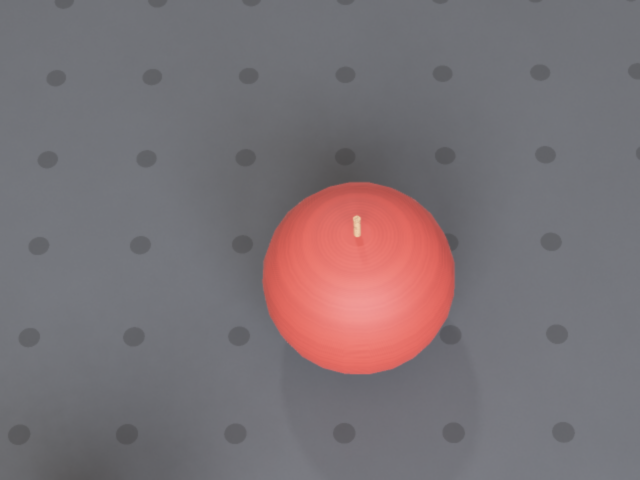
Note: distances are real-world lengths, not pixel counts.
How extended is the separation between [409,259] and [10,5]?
0.23m

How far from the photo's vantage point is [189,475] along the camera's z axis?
0.62 metres

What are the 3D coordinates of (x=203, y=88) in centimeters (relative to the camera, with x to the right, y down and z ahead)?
(-4.7, -6.1, 70.2)

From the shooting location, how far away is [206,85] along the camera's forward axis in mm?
702

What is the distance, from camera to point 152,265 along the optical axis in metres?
0.66

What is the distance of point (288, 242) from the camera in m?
0.60

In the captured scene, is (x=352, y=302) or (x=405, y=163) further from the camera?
(x=405, y=163)

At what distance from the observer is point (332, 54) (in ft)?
2.32

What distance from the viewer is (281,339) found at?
2.113 feet

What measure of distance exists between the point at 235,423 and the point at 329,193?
92mm

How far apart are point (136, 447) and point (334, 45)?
19.1 cm

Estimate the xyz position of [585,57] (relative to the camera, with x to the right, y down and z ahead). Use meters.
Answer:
(0.108, -0.074, 0.703)

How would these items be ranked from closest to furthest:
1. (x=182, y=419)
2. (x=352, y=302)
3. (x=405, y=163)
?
(x=352, y=302) < (x=182, y=419) < (x=405, y=163)

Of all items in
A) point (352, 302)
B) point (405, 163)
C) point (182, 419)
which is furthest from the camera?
point (405, 163)

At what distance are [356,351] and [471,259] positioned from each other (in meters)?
0.08

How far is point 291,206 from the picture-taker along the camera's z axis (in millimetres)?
673

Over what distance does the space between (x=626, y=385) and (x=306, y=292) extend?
0.418ft

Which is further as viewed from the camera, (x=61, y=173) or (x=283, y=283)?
(x=61, y=173)

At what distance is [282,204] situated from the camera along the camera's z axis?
2.209ft

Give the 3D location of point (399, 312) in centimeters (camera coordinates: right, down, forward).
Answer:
(2.7, 2.5, 59.0)

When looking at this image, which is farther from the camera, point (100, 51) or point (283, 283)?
point (100, 51)

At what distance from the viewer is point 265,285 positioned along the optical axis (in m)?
0.61

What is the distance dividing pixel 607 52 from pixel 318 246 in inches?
7.08
